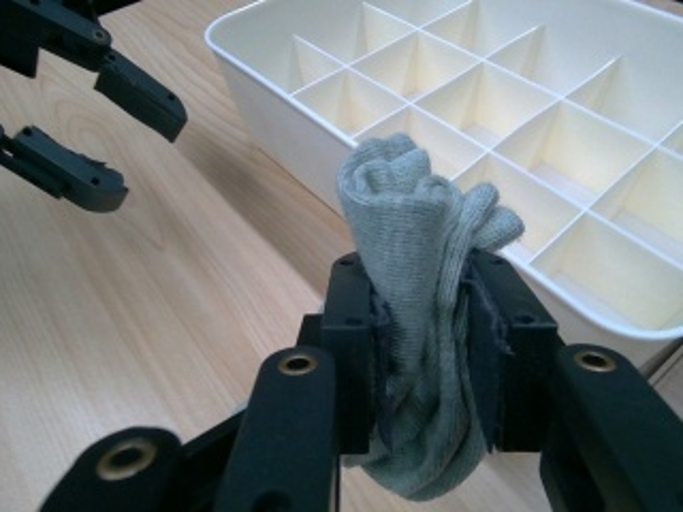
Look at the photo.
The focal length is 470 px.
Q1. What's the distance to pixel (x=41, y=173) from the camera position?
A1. 7.4 in

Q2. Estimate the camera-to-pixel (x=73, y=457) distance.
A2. 8.5 in

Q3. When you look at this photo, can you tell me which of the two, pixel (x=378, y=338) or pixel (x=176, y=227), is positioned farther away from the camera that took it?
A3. Pixel (x=176, y=227)

